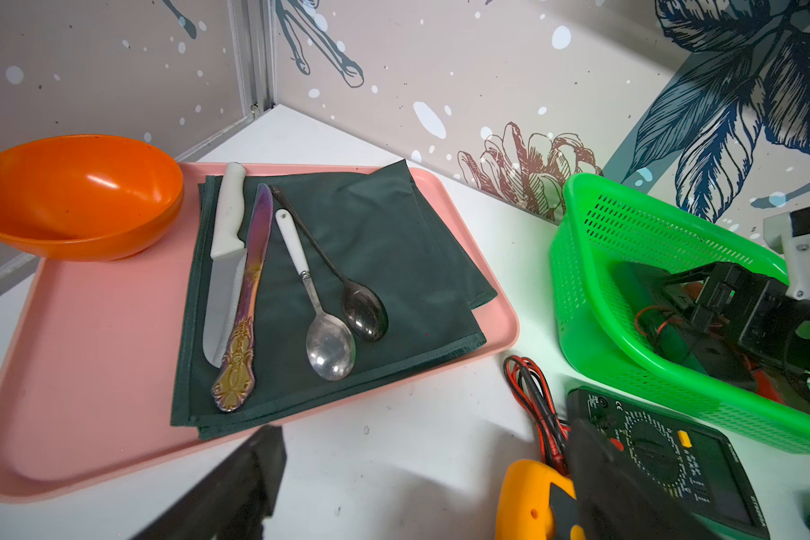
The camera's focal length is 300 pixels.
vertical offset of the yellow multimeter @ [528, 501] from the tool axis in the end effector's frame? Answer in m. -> Down 0.127 metres
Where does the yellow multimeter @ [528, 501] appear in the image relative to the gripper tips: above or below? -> Below
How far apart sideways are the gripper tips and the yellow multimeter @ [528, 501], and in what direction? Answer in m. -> Right 0.065 metres
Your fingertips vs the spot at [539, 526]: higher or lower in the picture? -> Higher
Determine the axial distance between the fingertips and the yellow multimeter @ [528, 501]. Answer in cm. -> Roughly 4.6 centimetres
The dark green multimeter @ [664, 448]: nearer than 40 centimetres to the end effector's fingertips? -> Yes
